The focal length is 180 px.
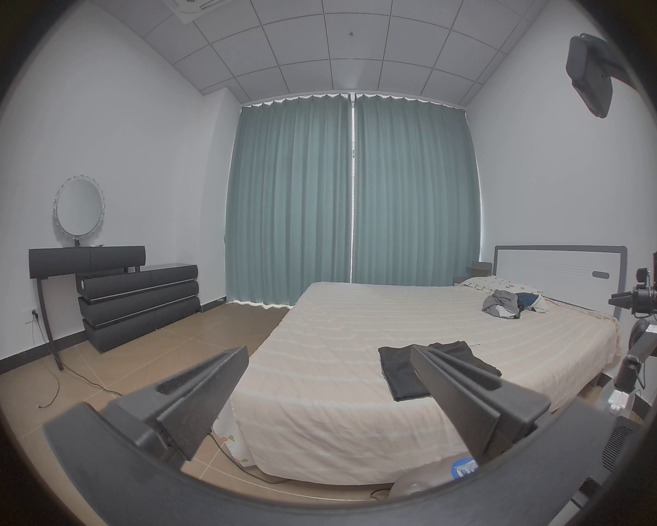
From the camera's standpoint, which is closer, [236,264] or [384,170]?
[384,170]

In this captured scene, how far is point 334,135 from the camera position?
1.911 meters

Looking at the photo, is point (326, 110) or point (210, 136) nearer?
point (210, 136)

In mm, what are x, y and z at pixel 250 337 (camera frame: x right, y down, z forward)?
(-660, 632, 1388)

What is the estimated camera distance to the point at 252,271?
2.166 m

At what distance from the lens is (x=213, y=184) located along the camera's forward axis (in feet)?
5.950

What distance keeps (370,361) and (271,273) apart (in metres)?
1.873

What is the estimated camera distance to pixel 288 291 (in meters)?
2.140

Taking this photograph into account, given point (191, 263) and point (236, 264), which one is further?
point (236, 264)

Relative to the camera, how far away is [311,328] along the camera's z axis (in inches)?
26.56

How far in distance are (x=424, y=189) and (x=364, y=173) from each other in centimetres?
73.9

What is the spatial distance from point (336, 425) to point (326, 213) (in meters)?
1.948

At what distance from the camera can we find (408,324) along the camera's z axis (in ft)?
2.409

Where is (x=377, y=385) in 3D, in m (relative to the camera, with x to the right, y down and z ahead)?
(0.122, 0.294, 0.368)

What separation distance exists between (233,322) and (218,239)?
106.2cm

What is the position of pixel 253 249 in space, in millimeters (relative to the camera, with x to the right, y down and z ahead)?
(-927, -175, 2135)

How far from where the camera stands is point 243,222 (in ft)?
6.937

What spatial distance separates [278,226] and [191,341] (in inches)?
59.31

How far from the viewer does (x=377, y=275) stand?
200.9cm

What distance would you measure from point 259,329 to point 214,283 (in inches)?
37.90

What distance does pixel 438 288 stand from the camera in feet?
5.180
